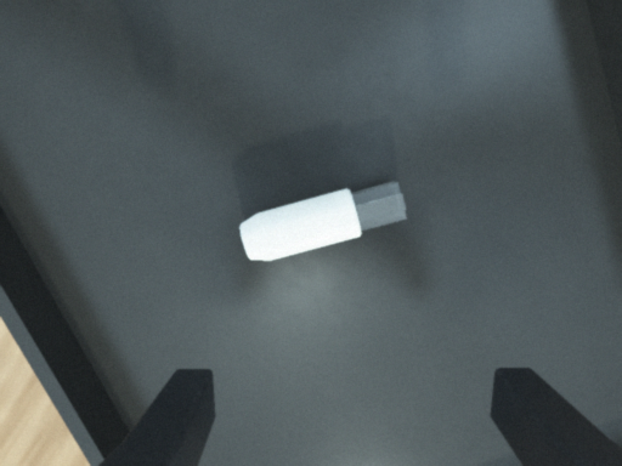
Using the gripper's own axes, the move from the fingertips to point (7, 396) is thirteen centimetres left, three centimetres down and five centimetres forward.
Along the gripper's pointing direction, the plug lies ahead of the fingertips by three centimetres.
The tray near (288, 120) is positioned to the gripper's left.
To line the gripper up with point (465, 254), it needs to move four centimetres right.
Horizontally, point (77, 346) is offset from the gripper to the left.
The photo places the tray at a depth of thirteen centimetres.
Along the gripper's pointing direction, point (465, 254) lies ahead of the fingertips by four centimetres.
